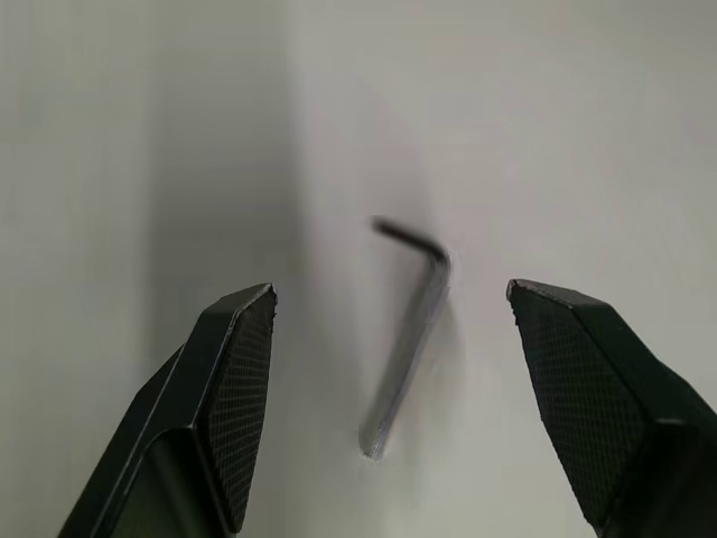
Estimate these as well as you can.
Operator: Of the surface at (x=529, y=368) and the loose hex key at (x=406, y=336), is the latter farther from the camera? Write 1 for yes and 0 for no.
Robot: 1
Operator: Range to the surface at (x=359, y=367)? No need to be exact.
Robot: 0.13 m
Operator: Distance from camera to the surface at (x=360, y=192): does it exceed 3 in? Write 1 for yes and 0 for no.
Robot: 1
